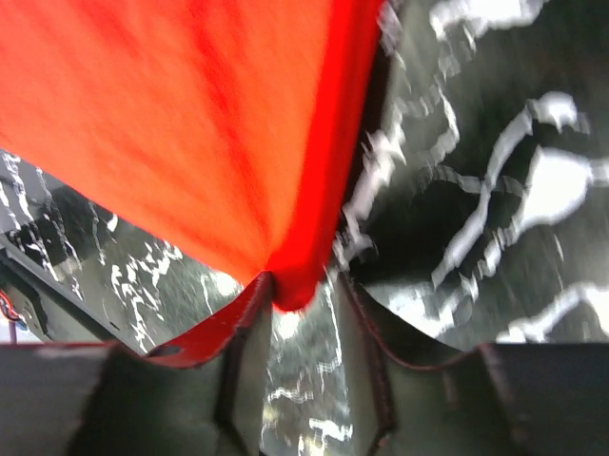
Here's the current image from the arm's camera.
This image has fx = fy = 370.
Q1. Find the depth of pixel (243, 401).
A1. As far as I can tell, pixel (243, 401) is 7.2 cm from the camera.

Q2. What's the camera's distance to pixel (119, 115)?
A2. Pixel (119, 115) lies at roughly 16.3 cm from the camera.

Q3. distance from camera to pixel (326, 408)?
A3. Pixel (326, 408) has a depth from the camera of 20.3 cm.

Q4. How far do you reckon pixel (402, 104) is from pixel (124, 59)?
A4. The real-world distance between pixel (402, 104) and pixel (124, 59) is approximately 11.2 cm.

